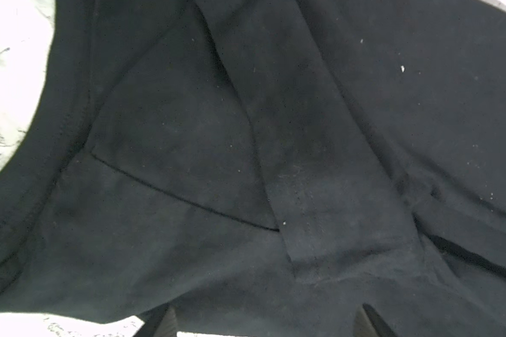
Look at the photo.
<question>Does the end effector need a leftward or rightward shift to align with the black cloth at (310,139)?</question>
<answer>For the black cloth, it's right.</answer>
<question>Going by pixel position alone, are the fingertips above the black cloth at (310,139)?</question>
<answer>No.</answer>
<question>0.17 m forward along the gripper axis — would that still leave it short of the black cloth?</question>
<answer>no</answer>
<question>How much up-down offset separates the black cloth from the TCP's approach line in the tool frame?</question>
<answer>0.028 m up.</answer>
